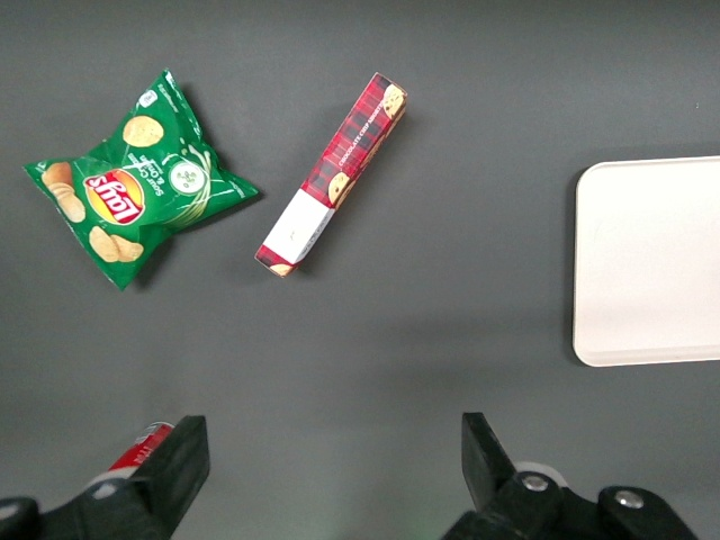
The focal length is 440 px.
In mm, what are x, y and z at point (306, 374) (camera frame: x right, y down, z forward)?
(-76, 131, 582)

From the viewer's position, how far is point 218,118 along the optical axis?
53.4cm

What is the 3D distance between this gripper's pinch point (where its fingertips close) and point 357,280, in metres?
0.41

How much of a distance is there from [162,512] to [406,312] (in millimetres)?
469

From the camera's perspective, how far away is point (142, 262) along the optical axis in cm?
50.3

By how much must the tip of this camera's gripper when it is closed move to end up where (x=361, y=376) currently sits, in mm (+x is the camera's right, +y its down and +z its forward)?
(10, 81, 420)

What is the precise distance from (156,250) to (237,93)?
22.1cm

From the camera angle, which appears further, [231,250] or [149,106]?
[231,250]

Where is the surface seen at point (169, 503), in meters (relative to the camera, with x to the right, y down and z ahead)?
(-0.054, 0.063, 0.120)

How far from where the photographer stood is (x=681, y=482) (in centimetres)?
61.1

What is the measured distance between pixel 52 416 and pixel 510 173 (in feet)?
2.25

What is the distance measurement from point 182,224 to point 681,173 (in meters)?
0.62

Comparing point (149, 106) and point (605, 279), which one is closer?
point (149, 106)

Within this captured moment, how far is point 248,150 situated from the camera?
0.54 meters

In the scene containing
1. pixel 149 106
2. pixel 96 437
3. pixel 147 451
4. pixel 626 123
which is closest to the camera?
pixel 149 106

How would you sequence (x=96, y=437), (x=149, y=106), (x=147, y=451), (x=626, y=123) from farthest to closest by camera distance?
1. (x=96, y=437)
2. (x=626, y=123)
3. (x=147, y=451)
4. (x=149, y=106)

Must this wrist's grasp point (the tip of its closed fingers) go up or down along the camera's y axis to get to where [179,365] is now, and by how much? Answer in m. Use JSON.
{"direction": "down", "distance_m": 0.066}

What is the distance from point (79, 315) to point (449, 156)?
0.52m

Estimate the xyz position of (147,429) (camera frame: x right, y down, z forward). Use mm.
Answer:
(-288, 205, 580)

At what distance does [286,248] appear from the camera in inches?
18.62

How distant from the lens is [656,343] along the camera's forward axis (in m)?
0.58

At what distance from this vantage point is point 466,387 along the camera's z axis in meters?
0.59

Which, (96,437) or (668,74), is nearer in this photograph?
(668,74)

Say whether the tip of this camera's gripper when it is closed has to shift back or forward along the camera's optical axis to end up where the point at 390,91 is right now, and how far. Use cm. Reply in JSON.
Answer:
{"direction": "forward", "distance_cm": 28.9}

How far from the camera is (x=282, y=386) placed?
583 millimetres

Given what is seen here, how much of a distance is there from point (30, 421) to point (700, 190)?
3.055 feet

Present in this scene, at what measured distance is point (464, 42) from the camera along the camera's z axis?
52.6 centimetres
